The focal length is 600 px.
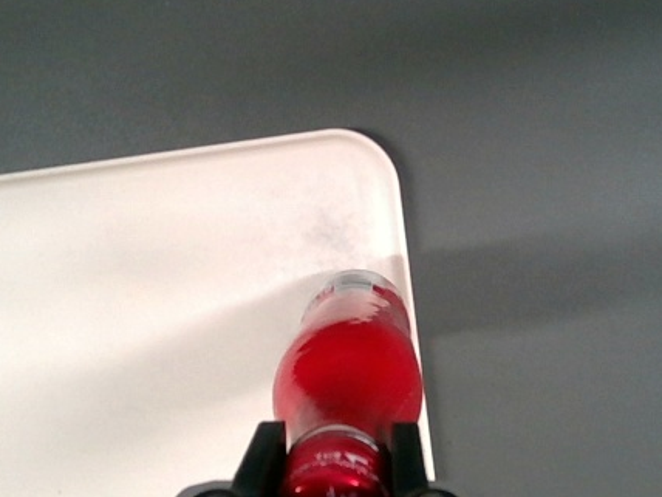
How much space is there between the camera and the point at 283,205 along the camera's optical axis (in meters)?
0.341

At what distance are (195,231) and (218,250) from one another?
0.055ft

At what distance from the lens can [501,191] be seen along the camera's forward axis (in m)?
0.335

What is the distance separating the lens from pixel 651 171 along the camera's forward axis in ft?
1.075

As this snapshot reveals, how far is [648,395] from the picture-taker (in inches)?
14.05

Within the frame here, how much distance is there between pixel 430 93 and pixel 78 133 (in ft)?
0.648

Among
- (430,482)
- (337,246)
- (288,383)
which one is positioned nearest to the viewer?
(430,482)

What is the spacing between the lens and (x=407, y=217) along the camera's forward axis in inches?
13.43

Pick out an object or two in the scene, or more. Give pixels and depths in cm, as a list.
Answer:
- bottle (347, 367): 17.7 cm

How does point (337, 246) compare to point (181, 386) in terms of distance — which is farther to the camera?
point (181, 386)

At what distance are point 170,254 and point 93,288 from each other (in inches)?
2.02

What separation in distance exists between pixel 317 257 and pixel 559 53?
0.175 metres

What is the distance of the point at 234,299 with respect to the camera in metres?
0.355

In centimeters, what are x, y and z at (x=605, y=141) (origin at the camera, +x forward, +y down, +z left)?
(32.6, -6.0, -15.4)

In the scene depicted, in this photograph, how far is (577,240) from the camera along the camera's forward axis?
33.9 centimetres

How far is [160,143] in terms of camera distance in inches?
13.35

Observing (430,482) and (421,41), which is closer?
(430,482)

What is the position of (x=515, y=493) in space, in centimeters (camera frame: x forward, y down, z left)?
(37.6, 15.8, -11.9)
